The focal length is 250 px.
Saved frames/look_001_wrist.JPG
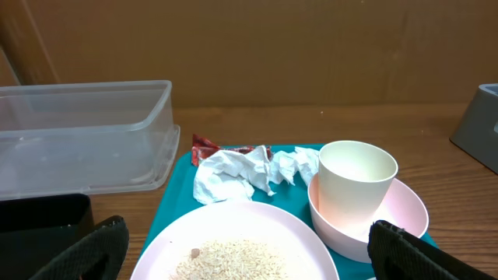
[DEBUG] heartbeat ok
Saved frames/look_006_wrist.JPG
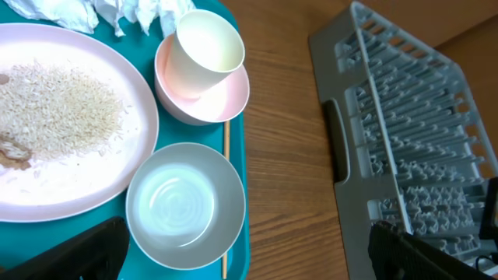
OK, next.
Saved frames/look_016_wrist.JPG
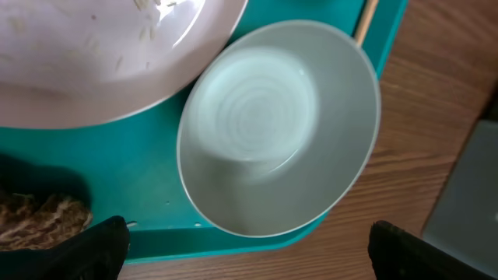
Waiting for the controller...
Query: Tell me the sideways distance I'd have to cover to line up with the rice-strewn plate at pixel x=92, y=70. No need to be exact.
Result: For the rice-strewn plate at pixel x=92, y=70: 8 cm left.
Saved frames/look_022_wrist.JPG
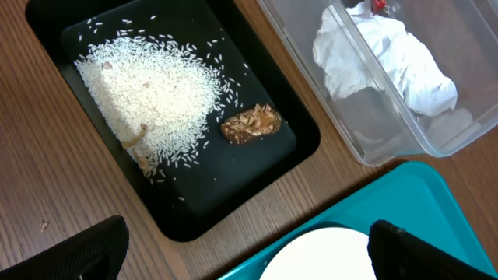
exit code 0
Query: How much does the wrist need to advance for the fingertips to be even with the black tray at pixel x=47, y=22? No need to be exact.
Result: 21 cm in the pointing direction.
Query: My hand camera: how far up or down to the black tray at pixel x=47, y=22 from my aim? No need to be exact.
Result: Target offset 7 cm up.
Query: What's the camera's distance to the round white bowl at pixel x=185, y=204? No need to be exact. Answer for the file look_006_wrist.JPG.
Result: About 28 cm from the camera.
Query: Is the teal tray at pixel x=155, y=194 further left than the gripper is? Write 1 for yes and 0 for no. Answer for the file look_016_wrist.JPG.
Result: 1
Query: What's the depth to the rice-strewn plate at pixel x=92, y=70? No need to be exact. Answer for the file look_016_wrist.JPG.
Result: Depth: 13 cm.
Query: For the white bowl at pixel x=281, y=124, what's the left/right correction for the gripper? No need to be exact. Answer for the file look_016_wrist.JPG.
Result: Best guess: 2 cm right.
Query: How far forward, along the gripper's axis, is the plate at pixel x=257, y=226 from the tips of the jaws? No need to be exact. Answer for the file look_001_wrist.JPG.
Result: Around 15 cm to go.
